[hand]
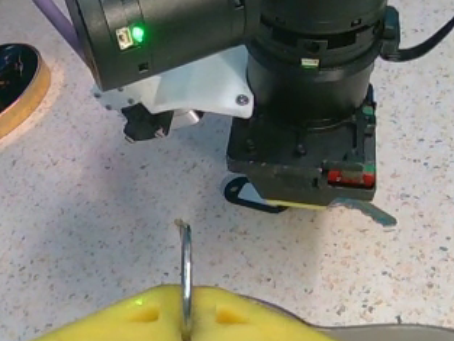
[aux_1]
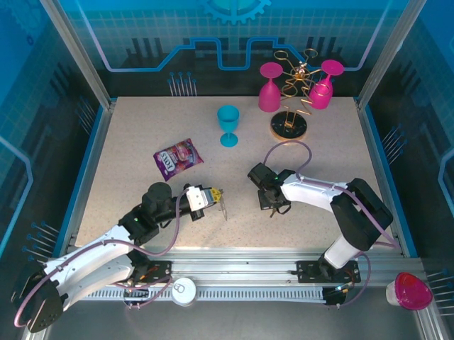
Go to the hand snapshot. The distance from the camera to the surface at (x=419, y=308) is 29.9cm.
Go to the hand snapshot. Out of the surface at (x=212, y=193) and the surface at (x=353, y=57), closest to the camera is the surface at (x=353, y=57).
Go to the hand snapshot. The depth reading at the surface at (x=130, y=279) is 35.8cm.
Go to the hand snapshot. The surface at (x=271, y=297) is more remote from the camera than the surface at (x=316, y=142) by 6.6cm.
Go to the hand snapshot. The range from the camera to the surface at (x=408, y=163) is 36.2cm.
